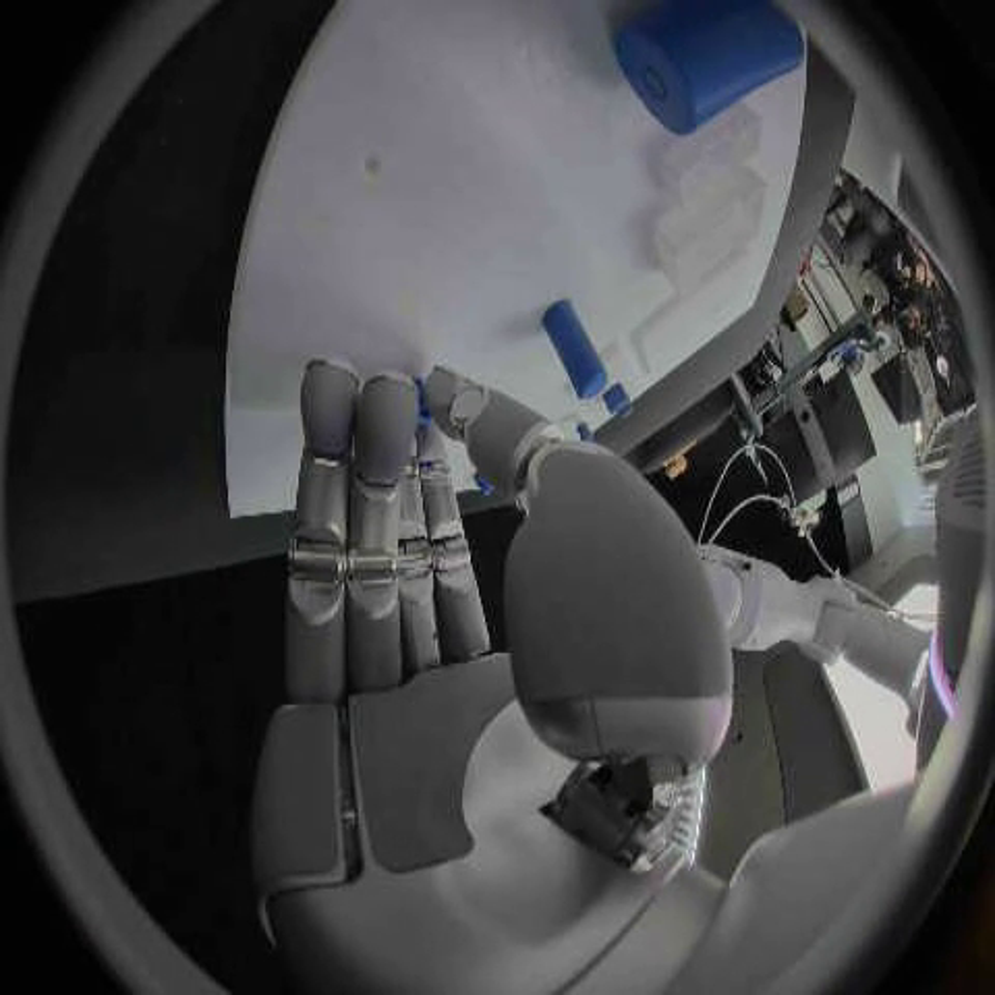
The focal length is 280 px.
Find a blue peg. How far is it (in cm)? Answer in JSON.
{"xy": [573, 349], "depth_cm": 11.2}
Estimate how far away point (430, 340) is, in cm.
11.0
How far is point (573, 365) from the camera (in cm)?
11.2
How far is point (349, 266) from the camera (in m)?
0.066
